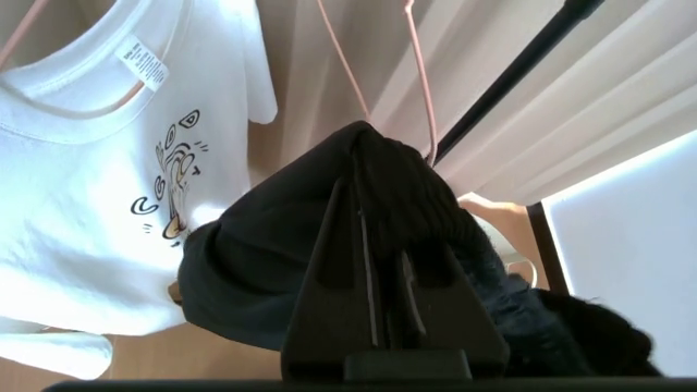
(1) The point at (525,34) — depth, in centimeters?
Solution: 66.0 cm.
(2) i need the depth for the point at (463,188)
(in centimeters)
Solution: 148.5 cm.
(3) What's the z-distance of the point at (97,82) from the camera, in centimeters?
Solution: 28.2 cm.
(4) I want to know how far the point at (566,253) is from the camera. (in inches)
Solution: 58.9 in.
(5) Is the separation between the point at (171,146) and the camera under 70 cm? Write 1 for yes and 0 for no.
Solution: 1
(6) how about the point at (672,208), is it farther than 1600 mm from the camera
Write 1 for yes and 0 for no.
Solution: 0
